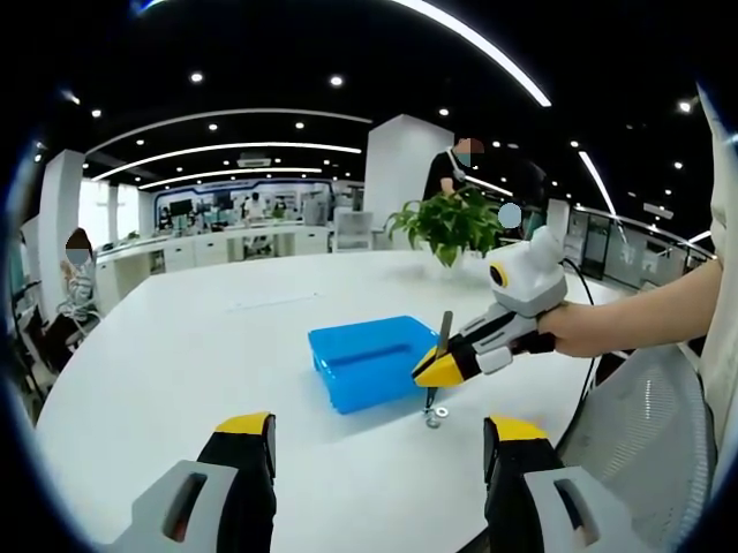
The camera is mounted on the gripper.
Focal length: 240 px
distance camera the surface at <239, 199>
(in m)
About 4.25 m.
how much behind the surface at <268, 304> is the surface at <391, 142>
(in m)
About 2.39 m.
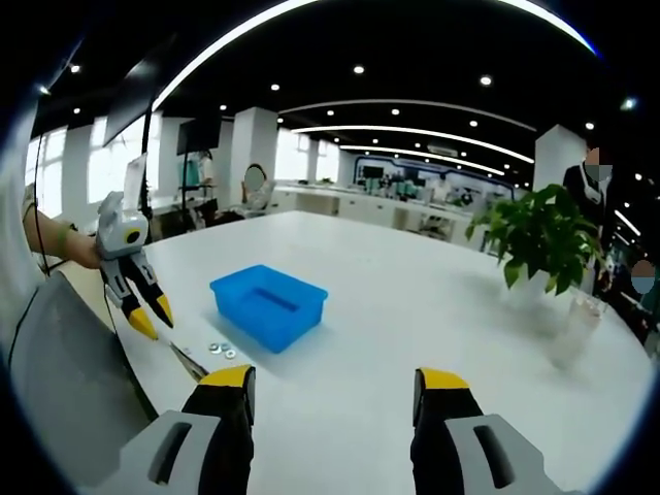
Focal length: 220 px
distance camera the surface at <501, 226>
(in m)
About 0.41 m.
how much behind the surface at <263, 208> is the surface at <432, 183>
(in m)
About 2.37 m.
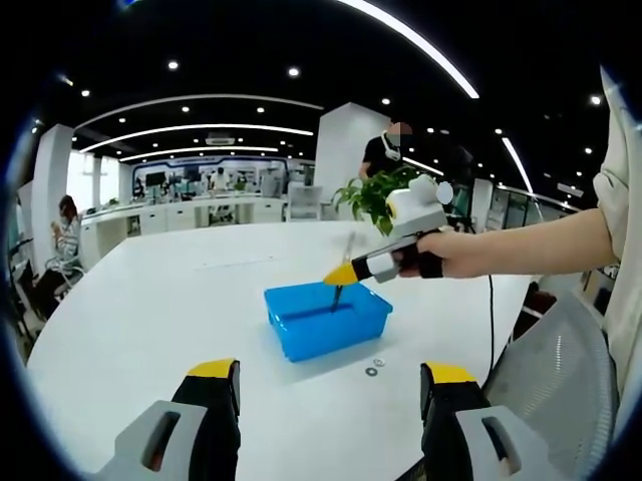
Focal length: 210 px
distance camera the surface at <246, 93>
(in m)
About 2.48 m.
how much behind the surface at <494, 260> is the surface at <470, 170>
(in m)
About 1.32 m.
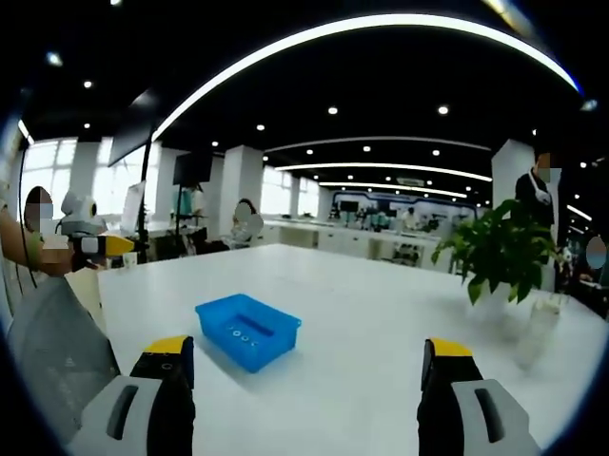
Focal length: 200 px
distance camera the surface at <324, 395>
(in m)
About 0.22 m.
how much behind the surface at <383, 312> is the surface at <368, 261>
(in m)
About 0.60 m.
